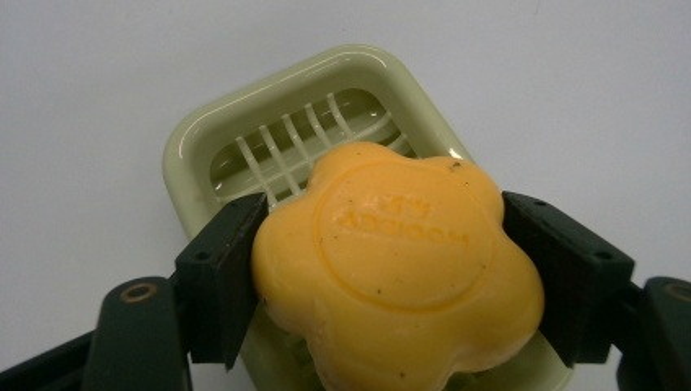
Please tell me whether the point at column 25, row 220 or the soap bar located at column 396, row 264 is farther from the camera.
The point at column 25, row 220.

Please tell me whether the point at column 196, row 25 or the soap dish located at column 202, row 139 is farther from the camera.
The point at column 196, row 25.

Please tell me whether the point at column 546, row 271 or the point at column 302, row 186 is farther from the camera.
The point at column 302, row 186.

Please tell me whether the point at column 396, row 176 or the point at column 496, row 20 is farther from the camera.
The point at column 496, row 20.

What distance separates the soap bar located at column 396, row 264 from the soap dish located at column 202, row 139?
About 76 mm.

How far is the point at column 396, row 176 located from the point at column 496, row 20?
About 134 mm.

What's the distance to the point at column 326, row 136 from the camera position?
About 126 mm.

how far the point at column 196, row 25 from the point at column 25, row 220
About 103 mm.

